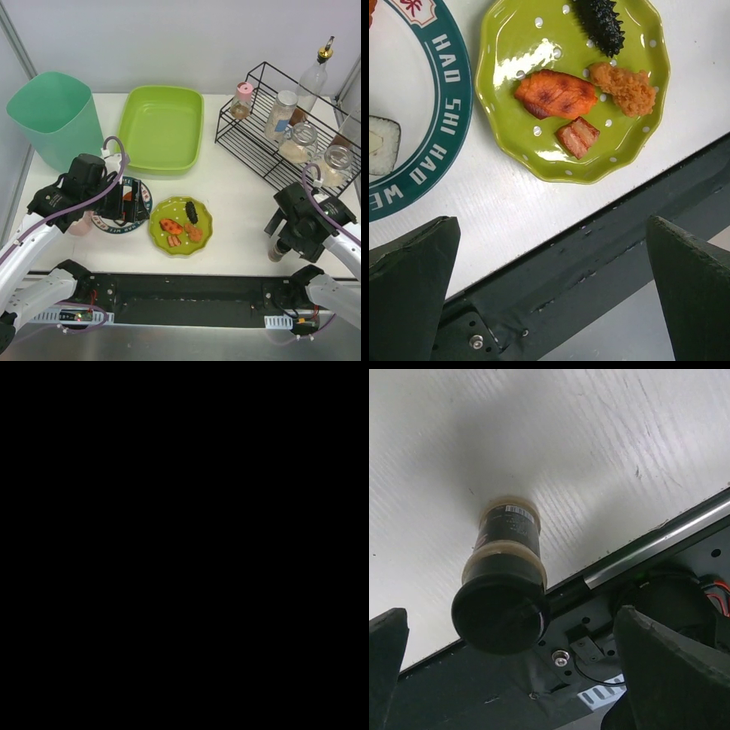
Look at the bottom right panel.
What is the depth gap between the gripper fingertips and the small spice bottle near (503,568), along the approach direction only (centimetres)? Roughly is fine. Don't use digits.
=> One centimetre.
